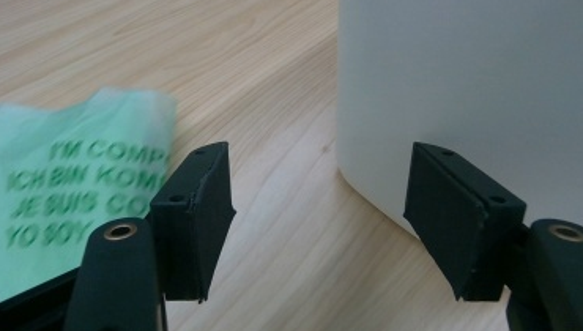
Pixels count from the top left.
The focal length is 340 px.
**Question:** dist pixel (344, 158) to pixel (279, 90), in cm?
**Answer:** 7.1 centimeters

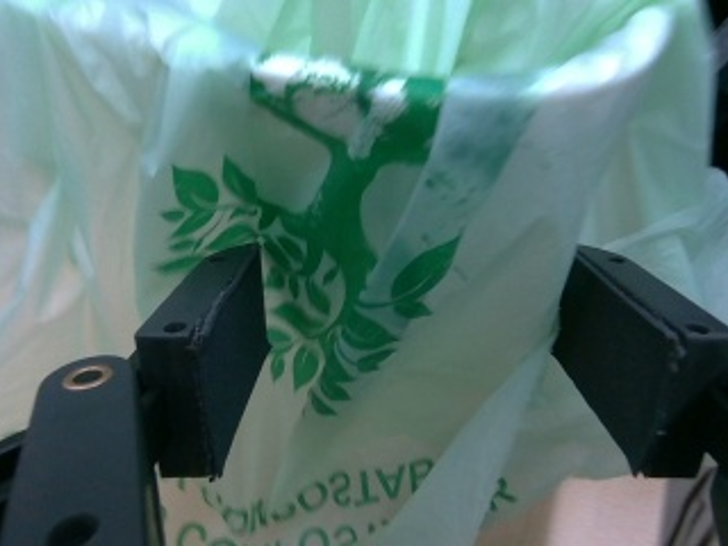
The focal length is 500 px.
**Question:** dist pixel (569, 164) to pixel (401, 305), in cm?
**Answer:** 3.5 centimeters

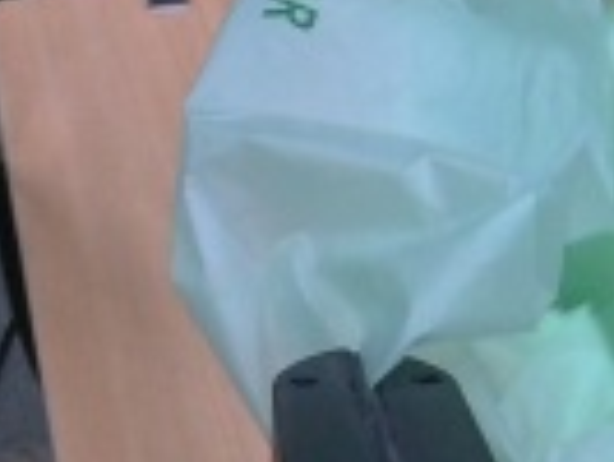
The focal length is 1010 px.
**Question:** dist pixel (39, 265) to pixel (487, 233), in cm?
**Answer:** 27.7 centimeters

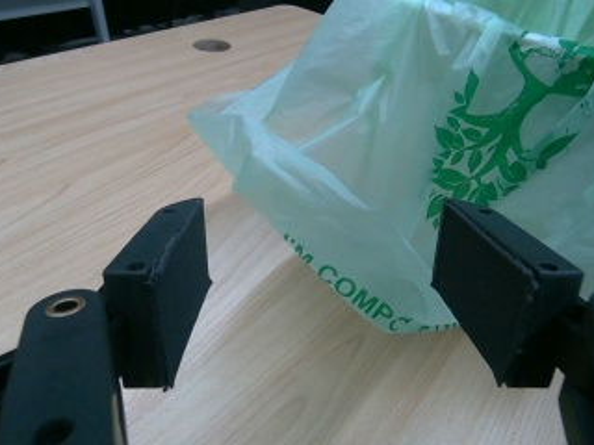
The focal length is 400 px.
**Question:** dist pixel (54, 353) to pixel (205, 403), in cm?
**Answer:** 14.3 centimeters

